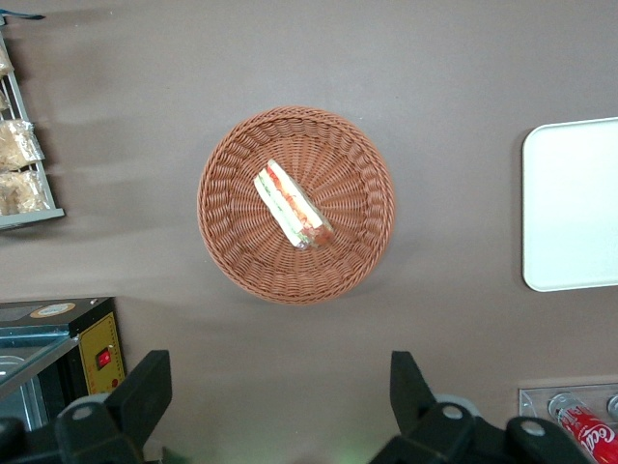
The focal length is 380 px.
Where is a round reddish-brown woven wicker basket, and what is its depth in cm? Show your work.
Position in the image: (335, 163)
Endpoints: (295, 106), (295, 304)
Apparent span = 304 - 106 = 198 px
Real span ~ 29.1 cm
Distance = focal length * real span / apparent span = 380 * 29.1 / 198 = 55.8 cm
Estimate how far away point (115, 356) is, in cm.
63.4
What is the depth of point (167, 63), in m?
0.57
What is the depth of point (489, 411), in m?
0.66
